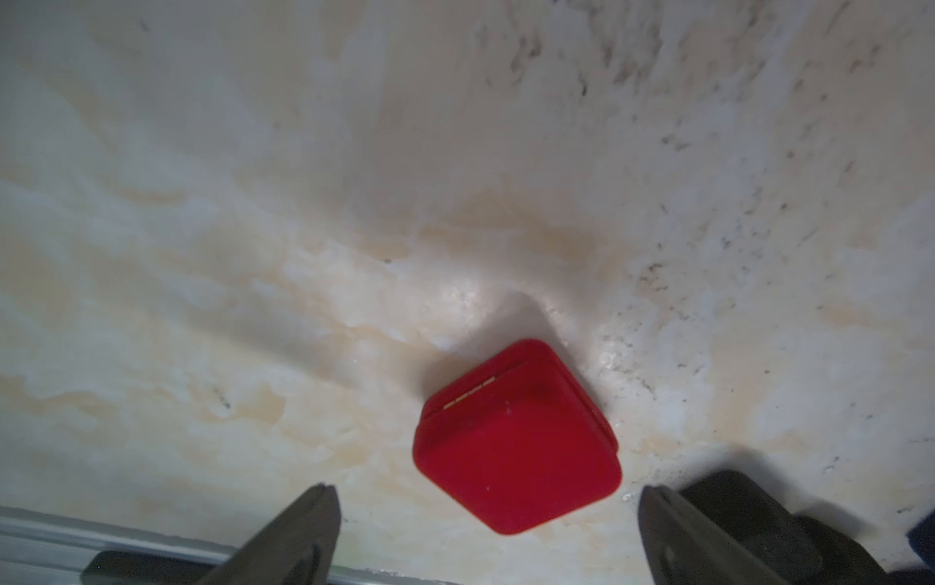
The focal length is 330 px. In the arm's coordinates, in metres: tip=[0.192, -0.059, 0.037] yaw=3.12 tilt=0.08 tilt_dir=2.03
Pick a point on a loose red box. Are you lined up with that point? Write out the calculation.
Loose red box: pixel (516, 440)
Spot straight below the gripper: (477, 463)
Error right in the picture: about 0.012 m
Error up in the picture: about 0.010 m
Picture right, in the arm's axes = (cos(yaw), sin(yaw)) = (cos(3.12), sin(3.12)) = (-1.000, 0.022)
Picture up, in the arm's axes = (-sin(yaw), cos(yaw)) = (-0.022, -1.000)
Move = error right * picture right + error up * picture up = 0.012 * (-1.000, 0.022) + 0.010 * (-0.022, -1.000) = (-0.012, -0.010) m
New position = tip + move = (0.192, -0.059) + (-0.012, -0.010) = (0.180, -0.069) m
Length of the move = sqrt((-0.012)^2 + (-0.010)^2) = 0.016 m
Lined up (within 0.02 m)? 0.016 < 0.02, so yes
